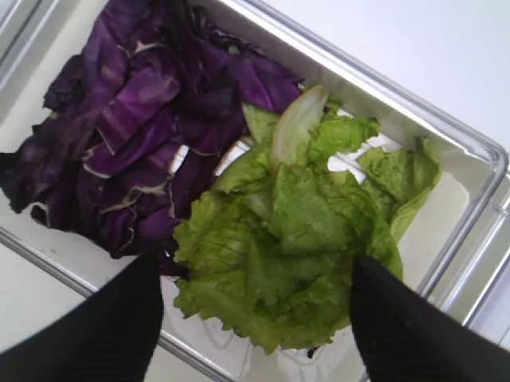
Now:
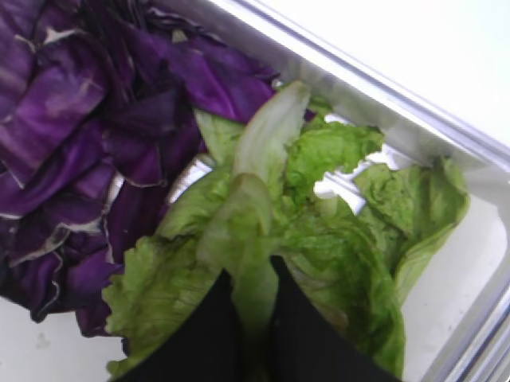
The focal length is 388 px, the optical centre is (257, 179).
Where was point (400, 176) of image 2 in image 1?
[392, 156]
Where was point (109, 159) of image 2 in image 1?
[178, 137]
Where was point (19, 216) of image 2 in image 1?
[108, 176]
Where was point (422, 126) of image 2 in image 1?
[407, 116]
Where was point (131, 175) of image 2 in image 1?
[196, 147]
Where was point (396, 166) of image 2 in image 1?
[389, 149]
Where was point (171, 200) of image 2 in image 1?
[217, 173]
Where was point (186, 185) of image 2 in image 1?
[230, 160]
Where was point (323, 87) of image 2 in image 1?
[335, 89]
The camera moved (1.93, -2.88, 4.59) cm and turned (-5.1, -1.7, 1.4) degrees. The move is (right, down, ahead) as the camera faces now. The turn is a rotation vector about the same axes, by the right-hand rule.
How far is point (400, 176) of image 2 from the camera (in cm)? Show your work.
In image 1: (392, 156)
Lens distortion: small
Without the rotation = (392, 156) rotated by (5.1, 1.7, -1.4) degrees = (405, 117)
Shift in y = 117 - 176 = -59 px
Pixels from centre = 117 - 179 = -62 px
Depth = (focal length * move down - pixels from centre * move ahead) / shift = (388 * (-2.88) - (-62) * 4.59) / (-59) = (-1117.44 - (-284.58)) / (-59) = -832.86 / (-59) = 14.1 cm
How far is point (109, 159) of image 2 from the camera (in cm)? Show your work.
In image 1: (178, 137)
Lens distortion: small
Without the rotation = (178, 137) rotated by (5.1, 1.7, -1.4) degrees = (188, 104)
Shift in x = 188 - 109 = 79 px
Pixels from centre = 188 - 257 = -69 px
Depth = (focal length * move right - pixels from centre * move ahead) / shift = (388 * 1.93 - (-69) * 4.59) / 79 = (748.84 - (-316.71)) / 79 = 1065.55 / 79 = 13.5 cm
